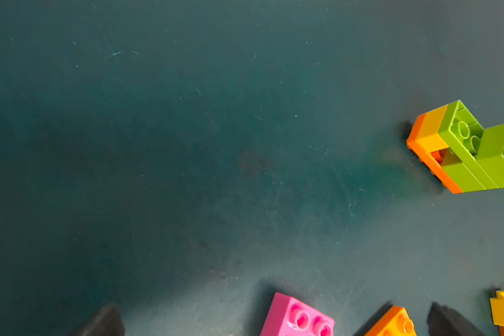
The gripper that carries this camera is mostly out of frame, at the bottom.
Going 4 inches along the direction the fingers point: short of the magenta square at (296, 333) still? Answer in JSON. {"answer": false}
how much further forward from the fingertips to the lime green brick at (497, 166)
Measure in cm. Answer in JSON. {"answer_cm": 12.9}
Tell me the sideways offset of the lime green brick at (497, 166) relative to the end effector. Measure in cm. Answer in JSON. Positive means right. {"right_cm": 15.4}
